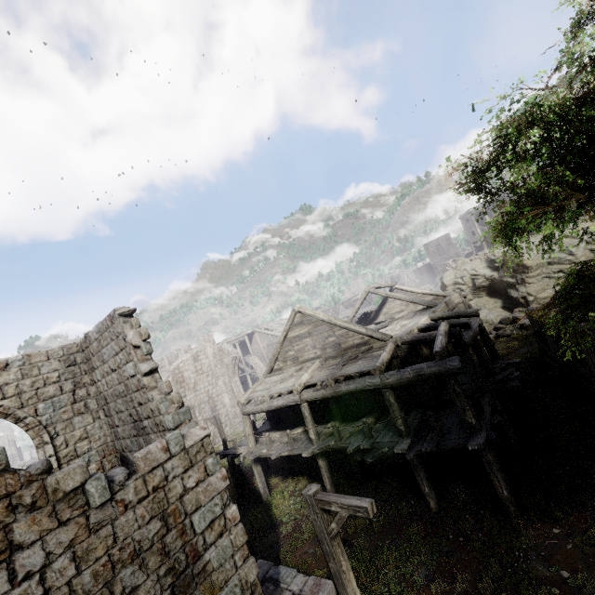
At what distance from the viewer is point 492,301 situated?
2994cm

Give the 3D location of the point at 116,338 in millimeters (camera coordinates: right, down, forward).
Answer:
(-5323, 1218, 8758)

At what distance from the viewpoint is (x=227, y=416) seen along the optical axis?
3266 cm

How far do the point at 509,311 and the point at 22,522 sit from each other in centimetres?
3348

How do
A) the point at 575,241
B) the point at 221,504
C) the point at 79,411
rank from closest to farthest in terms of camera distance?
the point at 221,504, the point at 79,411, the point at 575,241

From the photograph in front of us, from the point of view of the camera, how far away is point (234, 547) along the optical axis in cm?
673

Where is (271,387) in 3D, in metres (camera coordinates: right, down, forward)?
(-1.34, 4.72, 15.65)

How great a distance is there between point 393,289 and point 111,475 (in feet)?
82.0

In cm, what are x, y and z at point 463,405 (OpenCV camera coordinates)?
(536, 350, 960)

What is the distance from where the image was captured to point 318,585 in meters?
8.82

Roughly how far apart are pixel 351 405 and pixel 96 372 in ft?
36.1

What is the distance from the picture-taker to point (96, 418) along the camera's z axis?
10320 mm

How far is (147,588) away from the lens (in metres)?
5.45

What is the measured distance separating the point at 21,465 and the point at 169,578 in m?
39.9

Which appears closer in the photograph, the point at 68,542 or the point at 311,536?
the point at 68,542

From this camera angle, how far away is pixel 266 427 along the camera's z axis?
1881 centimetres

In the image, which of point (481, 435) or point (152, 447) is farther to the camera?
point (481, 435)

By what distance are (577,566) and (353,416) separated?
8603mm

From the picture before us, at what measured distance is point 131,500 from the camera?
18.8ft

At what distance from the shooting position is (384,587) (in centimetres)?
863

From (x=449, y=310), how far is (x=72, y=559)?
20.9 m

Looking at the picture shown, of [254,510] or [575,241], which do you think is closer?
[254,510]

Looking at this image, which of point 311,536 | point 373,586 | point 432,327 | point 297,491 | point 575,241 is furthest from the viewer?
point 575,241
